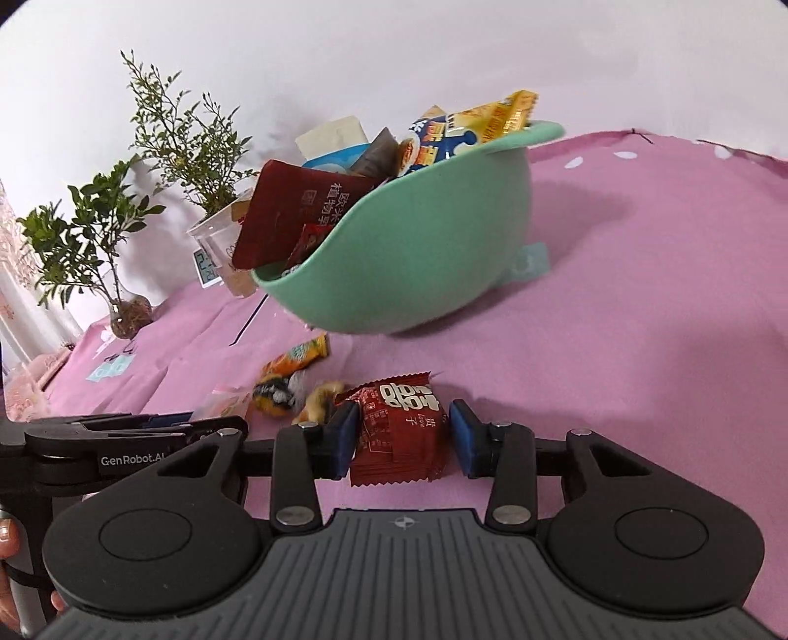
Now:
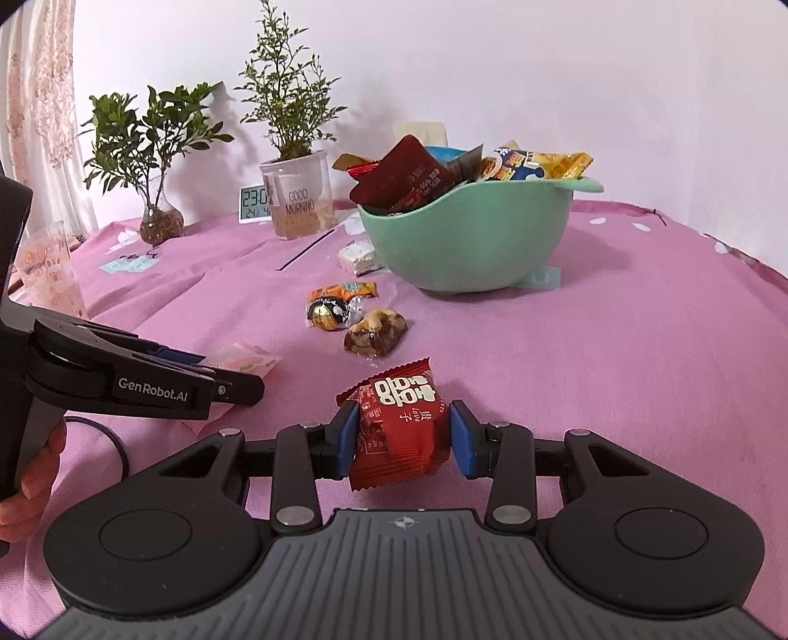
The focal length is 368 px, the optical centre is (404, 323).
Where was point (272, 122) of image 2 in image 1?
[184, 181]
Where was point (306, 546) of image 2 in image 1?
on the gripper
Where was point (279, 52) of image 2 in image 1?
[161, 108]
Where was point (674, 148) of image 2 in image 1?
[630, 55]
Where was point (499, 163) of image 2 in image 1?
[417, 144]
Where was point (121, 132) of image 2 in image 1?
[56, 243]
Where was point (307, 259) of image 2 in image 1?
[259, 321]
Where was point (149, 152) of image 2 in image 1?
[91, 251]
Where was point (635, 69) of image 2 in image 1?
out of view
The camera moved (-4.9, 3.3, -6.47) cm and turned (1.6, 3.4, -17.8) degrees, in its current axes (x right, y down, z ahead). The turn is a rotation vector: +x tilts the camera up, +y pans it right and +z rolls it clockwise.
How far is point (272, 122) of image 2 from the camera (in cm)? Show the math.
Same point in image 1: (184, 181)
Lens distortion: too large to triangulate
Depth ≈ 43.4 cm
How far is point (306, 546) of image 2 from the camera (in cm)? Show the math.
Same point in image 1: it moves with the camera, so can't triangulate
Depth ≈ 4.9 cm
